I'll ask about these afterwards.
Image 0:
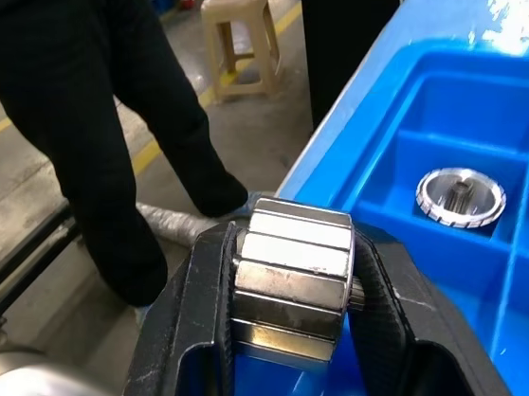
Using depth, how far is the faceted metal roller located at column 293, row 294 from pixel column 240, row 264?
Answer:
1.3 cm
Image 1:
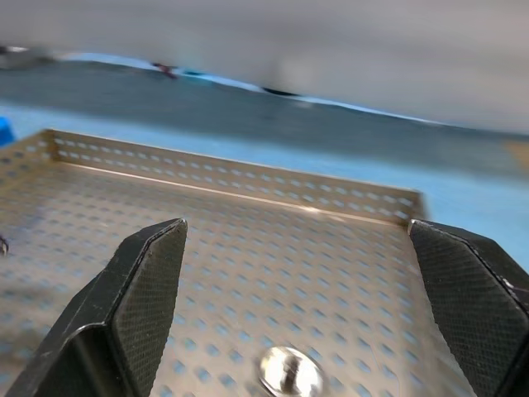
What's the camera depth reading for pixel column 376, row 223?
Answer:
31.1 cm
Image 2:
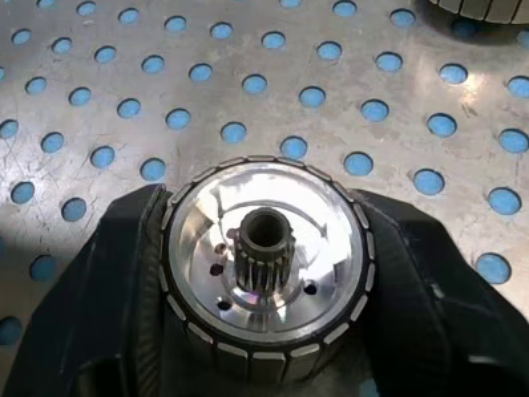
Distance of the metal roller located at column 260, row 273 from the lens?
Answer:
8.4 cm
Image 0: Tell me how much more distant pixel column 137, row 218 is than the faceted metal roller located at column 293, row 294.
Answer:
73.5 cm
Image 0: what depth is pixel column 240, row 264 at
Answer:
8.0 cm
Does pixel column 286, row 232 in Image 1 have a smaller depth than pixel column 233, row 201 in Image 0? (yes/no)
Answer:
Yes
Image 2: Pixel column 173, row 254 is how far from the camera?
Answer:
8.9 cm
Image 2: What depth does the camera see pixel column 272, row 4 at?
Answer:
14.9 cm
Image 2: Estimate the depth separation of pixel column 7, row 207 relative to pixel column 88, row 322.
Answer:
6.1 cm
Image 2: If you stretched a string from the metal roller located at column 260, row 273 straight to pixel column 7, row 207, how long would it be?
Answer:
7.5 cm
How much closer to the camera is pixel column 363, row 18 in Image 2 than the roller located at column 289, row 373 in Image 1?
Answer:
4.5 cm
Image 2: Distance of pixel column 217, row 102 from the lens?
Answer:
13.5 cm
